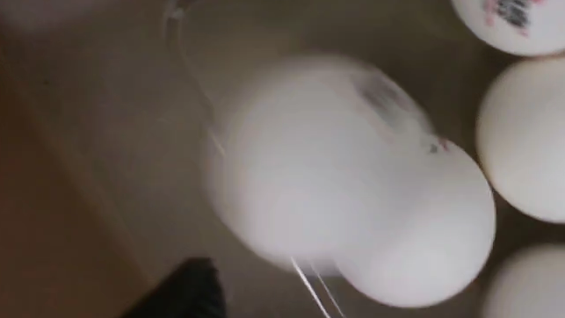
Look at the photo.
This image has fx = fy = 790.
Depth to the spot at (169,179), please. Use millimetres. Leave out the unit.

196

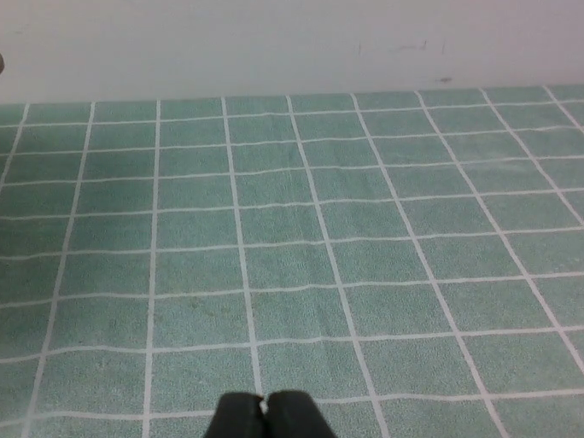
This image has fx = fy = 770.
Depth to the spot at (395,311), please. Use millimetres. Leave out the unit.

379

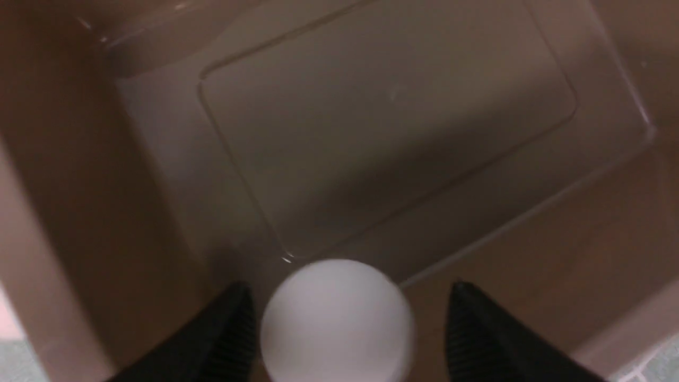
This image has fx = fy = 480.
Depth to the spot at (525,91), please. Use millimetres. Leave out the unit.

256

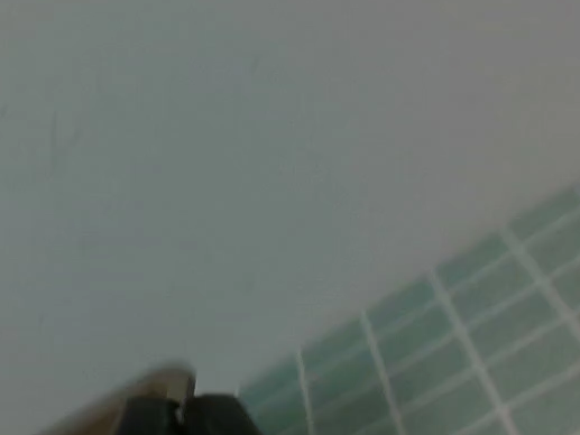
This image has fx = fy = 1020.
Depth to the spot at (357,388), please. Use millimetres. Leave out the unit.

567

